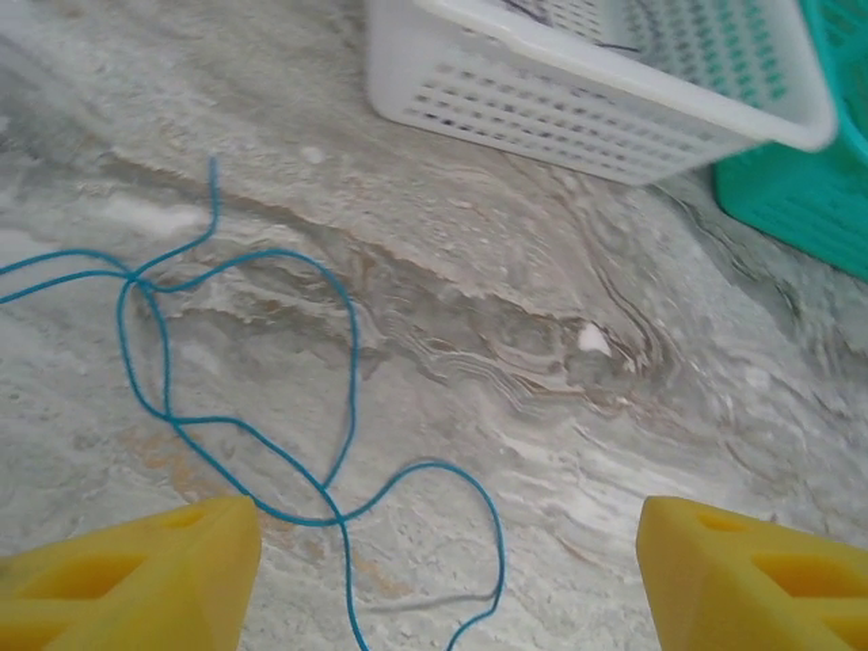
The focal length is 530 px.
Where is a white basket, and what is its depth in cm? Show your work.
Location: (537, 107)
Endpoints: (368, 92), (827, 92)
Span in the image = 827 − 368 = 459 px
Actual span ≈ 24.4 cm
Distance = focal length × actual span ÷ span in the image = 530 × 24.4 ÷ 459 = 28.2 cm
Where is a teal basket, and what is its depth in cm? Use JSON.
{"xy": [800, 197], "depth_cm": 34.3}
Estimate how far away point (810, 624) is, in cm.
5.5
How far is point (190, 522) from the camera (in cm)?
8.0
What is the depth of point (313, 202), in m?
0.255
